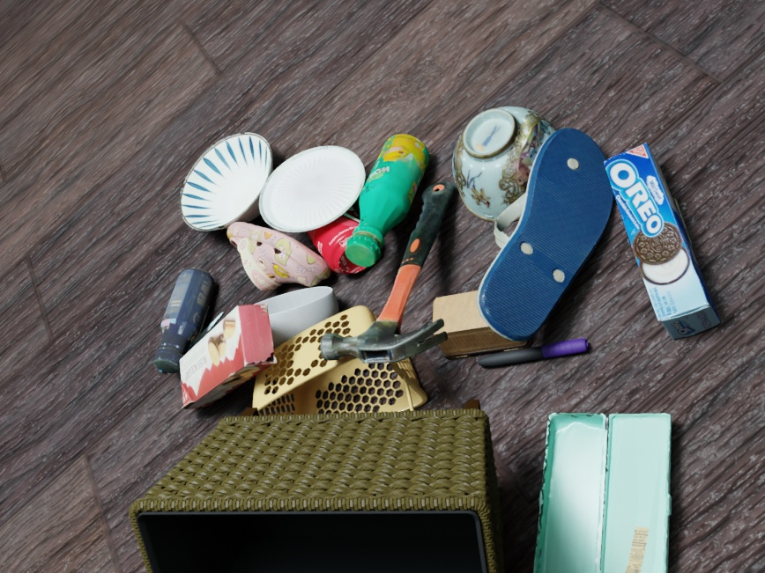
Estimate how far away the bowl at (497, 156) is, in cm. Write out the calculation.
Edges: (527, 108), (475, 215)
Physical size parallel to the image plane ≈ 15.4 cm
Size in pixels = sqrt((527 - 475)^2 + (215 - 108)^2) = 119 px
Focal length ≈ 810 px
Depth = focal length * physical size / size in pixels = 810 * 15.4 / 119 = 104.8 cm
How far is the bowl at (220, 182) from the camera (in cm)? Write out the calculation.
Edges: (226, 136), (226, 227)
Physical size parallel to the image plane ≈ 14.2 cm
Size in pixels = 227 - 136 = 91 px
Depth = focal length * physical size / size in pixels = 810 * 14.2 / 91 = 126.4 cm
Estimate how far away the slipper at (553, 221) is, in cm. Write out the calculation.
Edges: (594, 140), (506, 338)
Physical size parallel to the image plane ≈ 25.5 cm
Size in pixels = sqrt((594 - 506)^2 + (338 - 140)^2) = 217 px
Depth = focal length * physical size / size in pixels = 810 * 25.5 / 217 = 95.2 cm
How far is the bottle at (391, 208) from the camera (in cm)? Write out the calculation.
Edges: (414, 136), (355, 264)
Physical size parallel to the image plane ≈ 18.8 cm
Size in pixels = sqrt((414 - 355)^2 + (264 - 136)^2) = 141 px
Depth = focal length * physical size / size in pixels = 810 * 18.8 / 141 = 108.0 cm
